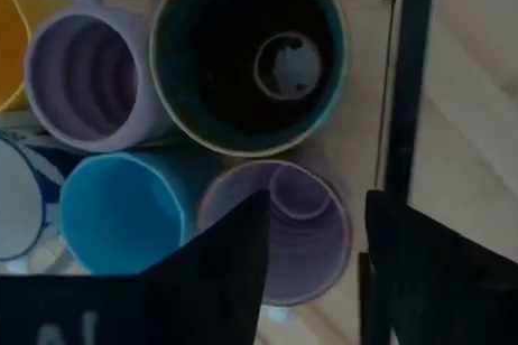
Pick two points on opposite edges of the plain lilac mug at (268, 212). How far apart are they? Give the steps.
Real size ≈ 7.9 cm
Opposite edges: (231, 169), (332, 286)
Size in the image = √((332 − 231)² + (286 − 169)²) = 155 px
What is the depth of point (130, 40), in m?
0.190
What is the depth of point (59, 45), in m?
0.215
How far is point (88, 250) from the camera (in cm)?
23.8
